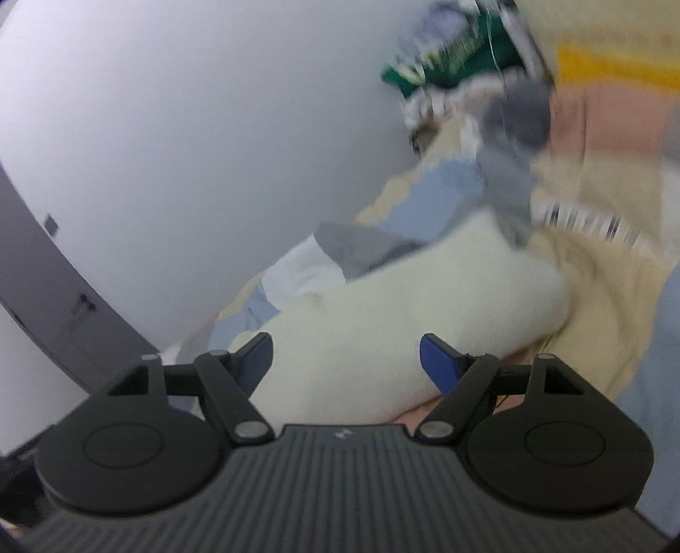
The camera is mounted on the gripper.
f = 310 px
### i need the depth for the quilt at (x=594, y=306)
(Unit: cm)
22.1

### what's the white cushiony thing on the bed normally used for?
it looks like a pillow, which is normally used to rest your head on while sleeping.

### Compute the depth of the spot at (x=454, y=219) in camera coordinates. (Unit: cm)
51.5

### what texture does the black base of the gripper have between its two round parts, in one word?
ridged

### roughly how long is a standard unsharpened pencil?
about 19 cm, or 7.5 inches

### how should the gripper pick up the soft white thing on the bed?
pinch an edge or corner and lift

